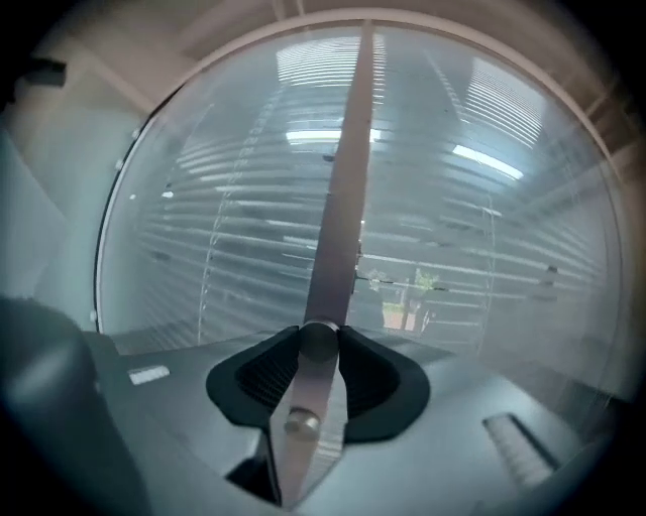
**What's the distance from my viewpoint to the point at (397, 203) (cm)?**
~16.1 cm.

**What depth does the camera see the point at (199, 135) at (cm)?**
~26.8 cm.

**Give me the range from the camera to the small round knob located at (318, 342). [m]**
~0.101 m.

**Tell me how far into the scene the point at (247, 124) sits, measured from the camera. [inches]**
~9.1 in.

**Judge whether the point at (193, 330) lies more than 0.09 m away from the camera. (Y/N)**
Y.

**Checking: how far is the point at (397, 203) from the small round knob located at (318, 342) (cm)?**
~16.4 cm.

